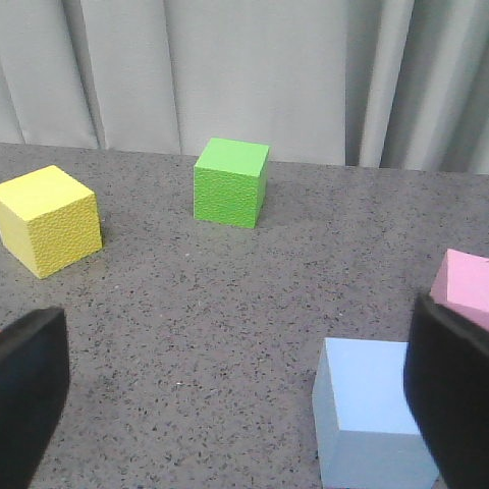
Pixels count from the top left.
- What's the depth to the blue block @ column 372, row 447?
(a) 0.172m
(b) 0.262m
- (b)
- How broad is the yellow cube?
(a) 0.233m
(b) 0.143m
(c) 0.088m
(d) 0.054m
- (c)
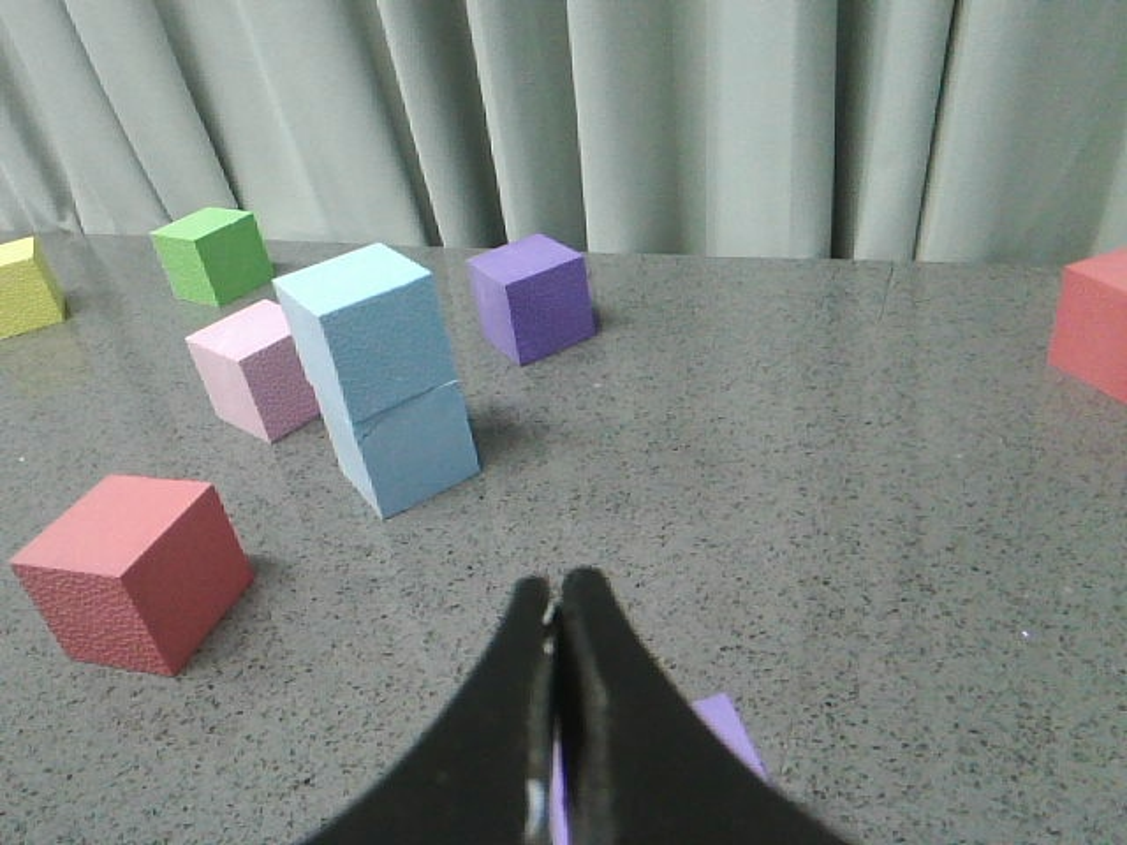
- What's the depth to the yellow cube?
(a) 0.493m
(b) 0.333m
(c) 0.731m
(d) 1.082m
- (c)
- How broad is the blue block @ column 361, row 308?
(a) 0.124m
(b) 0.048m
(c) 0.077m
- (c)
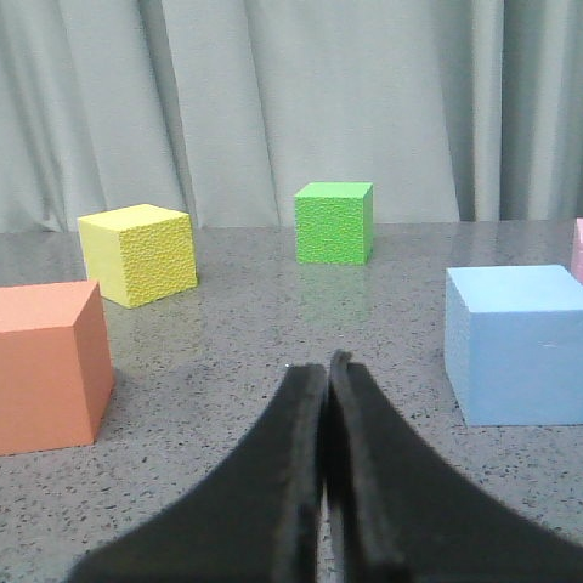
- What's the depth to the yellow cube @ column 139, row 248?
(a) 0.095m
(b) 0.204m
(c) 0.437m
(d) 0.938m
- (c)
